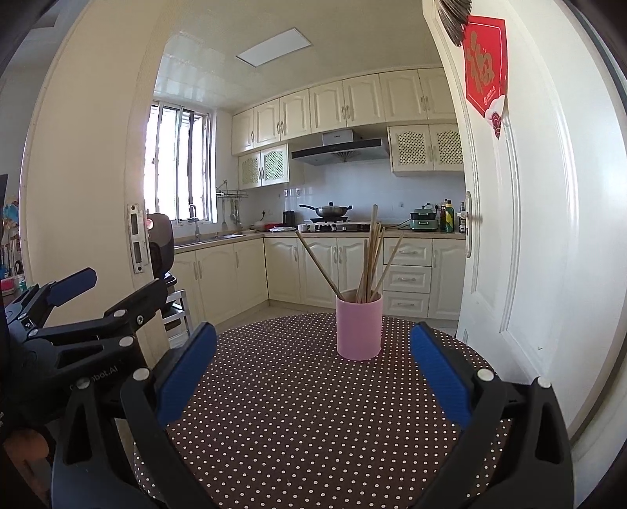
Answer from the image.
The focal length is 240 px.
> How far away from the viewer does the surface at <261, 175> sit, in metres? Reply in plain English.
I'd say 2.5 metres.
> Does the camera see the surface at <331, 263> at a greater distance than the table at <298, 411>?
Yes.
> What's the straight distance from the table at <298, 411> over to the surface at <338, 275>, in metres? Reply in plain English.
It comes to 1.8 metres.
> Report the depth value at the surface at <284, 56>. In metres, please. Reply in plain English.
Around 1.4 metres.
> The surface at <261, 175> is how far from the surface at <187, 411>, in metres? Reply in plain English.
I'd say 2.5 metres.
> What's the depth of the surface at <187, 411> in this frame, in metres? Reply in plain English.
Estimated at 0.2 metres.
